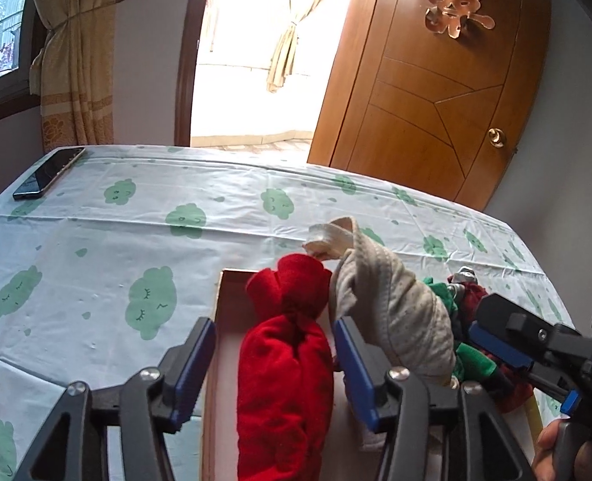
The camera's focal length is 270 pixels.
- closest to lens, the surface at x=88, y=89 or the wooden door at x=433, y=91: the surface at x=88, y=89
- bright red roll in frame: true
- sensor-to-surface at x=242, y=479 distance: 85 mm
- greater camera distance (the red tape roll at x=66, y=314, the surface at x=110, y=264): red tape roll not found
